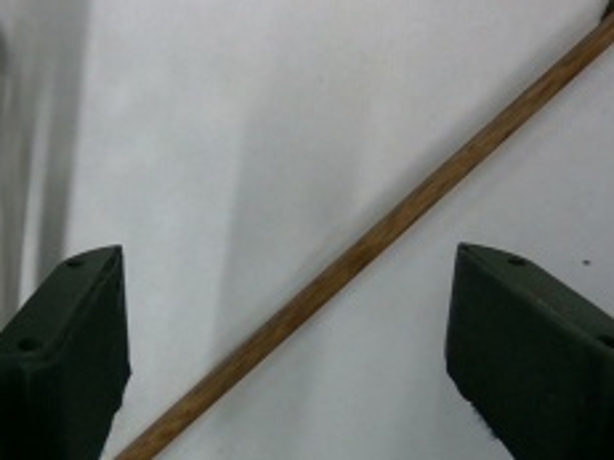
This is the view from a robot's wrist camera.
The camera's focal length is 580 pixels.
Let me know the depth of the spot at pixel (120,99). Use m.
The camera is 0.14 m from the spot at pixel (120,99).
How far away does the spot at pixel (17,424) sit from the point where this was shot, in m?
The camera is 0.07 m from the spot at pixel (17,424).
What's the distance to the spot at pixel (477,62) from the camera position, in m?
That's 0.14 m.
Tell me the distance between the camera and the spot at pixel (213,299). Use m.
About 0.15 m from the camera.
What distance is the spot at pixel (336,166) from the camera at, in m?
Close to 0.14 m.
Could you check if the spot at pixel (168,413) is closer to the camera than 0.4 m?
yes
